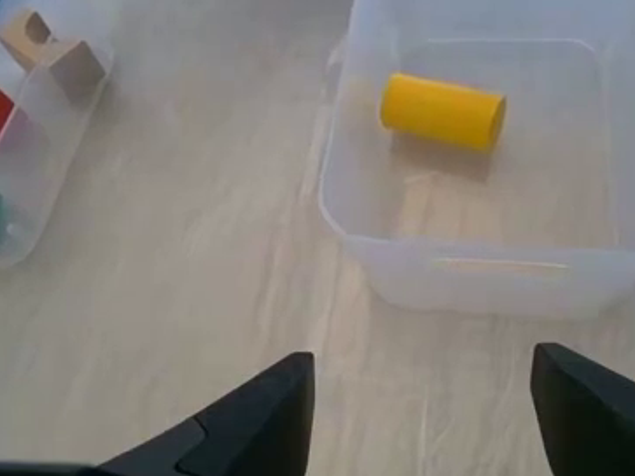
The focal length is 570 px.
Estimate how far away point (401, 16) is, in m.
0.353
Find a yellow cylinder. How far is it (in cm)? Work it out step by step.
Location: (448, 112)
Edge pixels: (384, 98), (500, 124)
Span in pixels = √((500 - 384)² + (124 - 98)²) = 119 px
True span ≈ 6.2 cm
Distance = focal length × true span / span in pixels = 570 × 6.2 / 119 = 29.7 cm
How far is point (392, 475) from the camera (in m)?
0.247
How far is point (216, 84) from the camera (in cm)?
36.2
